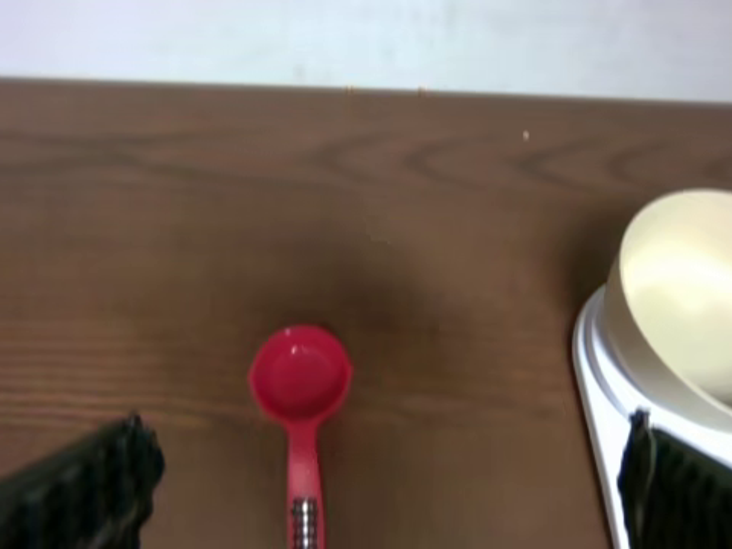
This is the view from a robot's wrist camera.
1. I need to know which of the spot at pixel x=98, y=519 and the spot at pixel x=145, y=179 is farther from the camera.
The spot at pixel x=145, y=179
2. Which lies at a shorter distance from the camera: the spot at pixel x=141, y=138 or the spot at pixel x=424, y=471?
The spot at pixel x=424, y=471
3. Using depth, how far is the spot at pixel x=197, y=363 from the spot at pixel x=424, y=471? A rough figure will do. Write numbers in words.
Eighteen centimetres
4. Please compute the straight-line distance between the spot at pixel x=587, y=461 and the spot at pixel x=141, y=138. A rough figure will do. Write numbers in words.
Forty-seven centimetres
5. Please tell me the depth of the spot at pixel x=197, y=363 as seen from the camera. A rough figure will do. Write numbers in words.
Thirty-six centimetres
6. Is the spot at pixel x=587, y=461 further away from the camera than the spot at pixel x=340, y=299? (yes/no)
No
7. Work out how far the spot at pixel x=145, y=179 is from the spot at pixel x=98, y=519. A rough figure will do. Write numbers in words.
Forty-two centimetres
